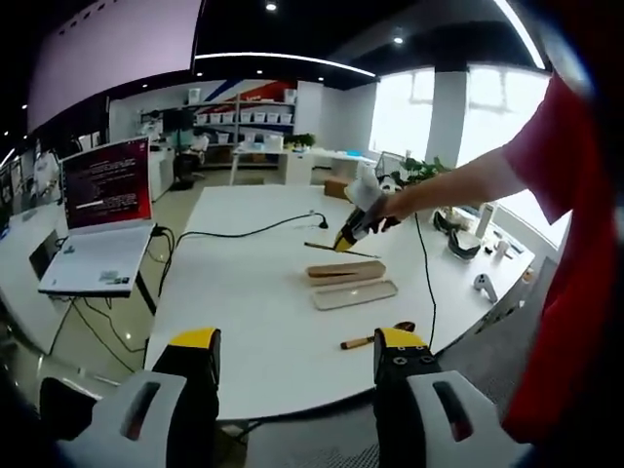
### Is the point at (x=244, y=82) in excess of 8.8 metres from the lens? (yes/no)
No.

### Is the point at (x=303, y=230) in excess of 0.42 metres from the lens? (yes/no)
Yes.

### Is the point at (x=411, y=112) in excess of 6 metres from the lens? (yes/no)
No.

